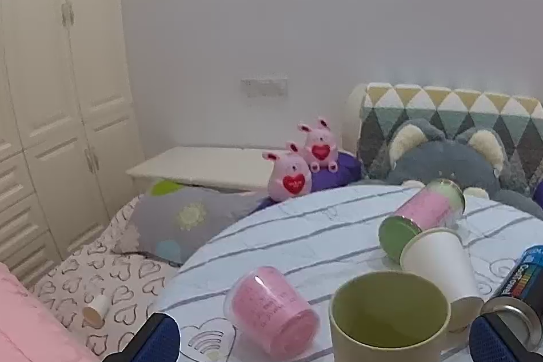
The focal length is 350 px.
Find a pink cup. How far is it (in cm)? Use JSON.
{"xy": [264, 306], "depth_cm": 28.4}
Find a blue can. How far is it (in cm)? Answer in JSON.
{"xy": [524, 301], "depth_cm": 24.8}
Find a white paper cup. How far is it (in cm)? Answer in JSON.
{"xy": [436, 254], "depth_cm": 32.5}
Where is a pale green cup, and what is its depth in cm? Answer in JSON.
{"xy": [388, 319], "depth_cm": 25.1}
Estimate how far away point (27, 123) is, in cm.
118.0
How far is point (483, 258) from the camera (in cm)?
40.2
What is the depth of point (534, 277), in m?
0.273
